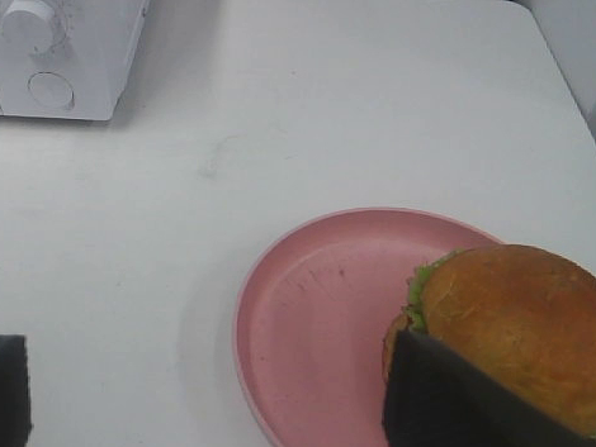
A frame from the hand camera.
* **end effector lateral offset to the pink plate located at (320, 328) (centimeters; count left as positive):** -7.8
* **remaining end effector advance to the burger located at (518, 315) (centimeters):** 15.7
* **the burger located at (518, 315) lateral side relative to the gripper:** right
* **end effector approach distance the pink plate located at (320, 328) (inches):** 10.0
